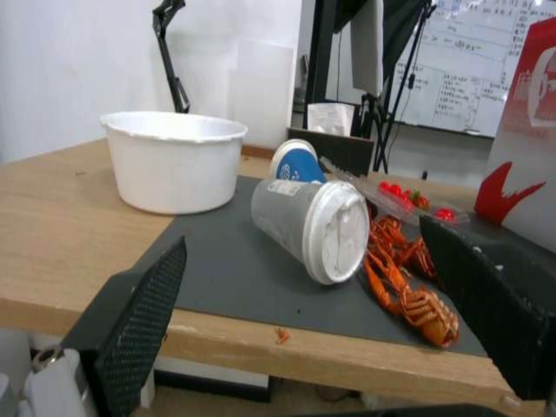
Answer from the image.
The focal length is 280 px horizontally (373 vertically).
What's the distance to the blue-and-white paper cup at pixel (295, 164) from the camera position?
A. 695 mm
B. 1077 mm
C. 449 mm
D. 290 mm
C.
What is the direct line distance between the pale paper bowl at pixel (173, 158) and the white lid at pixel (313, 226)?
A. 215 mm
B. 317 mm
A.
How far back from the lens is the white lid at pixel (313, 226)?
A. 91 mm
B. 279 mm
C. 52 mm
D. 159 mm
B.
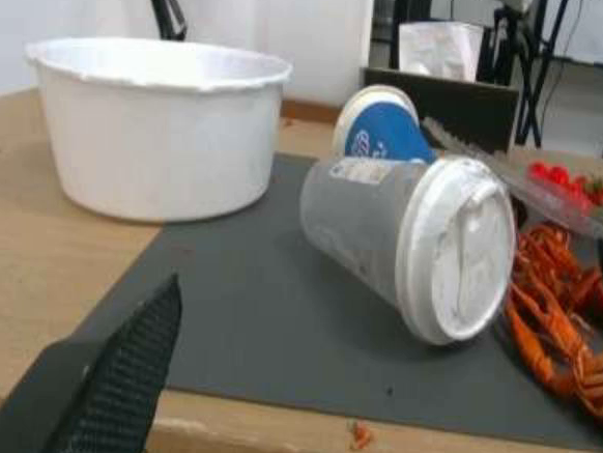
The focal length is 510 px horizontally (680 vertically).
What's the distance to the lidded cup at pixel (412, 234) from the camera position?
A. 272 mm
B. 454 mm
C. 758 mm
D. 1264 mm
A.
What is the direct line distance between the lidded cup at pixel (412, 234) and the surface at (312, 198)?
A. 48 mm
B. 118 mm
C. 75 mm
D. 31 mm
B.
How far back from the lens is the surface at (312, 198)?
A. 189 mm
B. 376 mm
B.
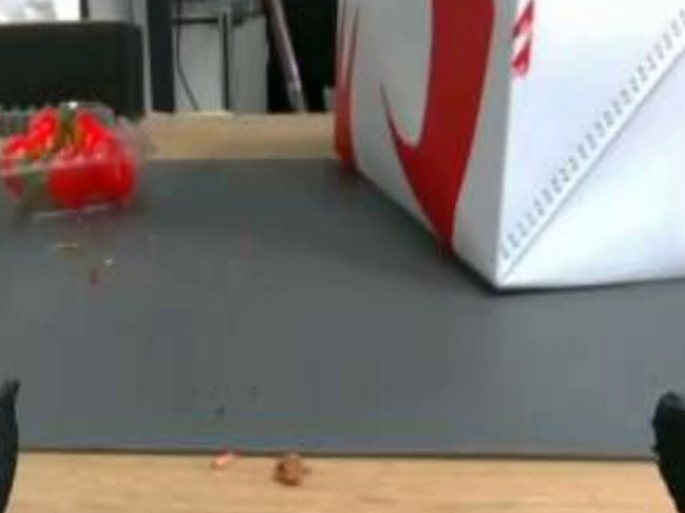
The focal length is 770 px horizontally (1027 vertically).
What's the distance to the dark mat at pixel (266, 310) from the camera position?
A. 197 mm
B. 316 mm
B.
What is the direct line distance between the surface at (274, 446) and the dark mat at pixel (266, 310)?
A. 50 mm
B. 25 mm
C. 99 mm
C.
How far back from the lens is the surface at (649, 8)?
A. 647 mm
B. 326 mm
B.
